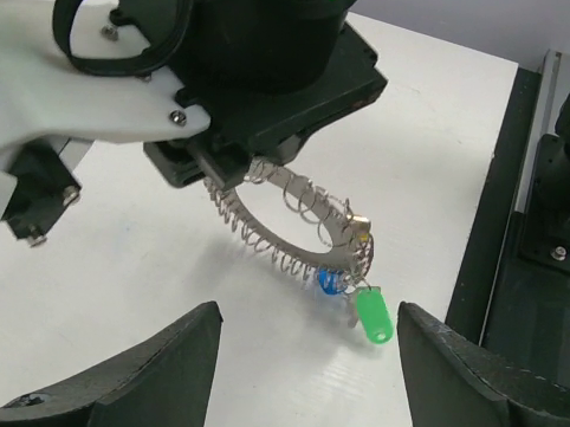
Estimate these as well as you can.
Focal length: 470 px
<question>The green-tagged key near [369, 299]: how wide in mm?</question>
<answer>23 millimetres</answer>
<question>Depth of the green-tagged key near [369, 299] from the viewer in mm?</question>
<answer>364 millimetres</answer>
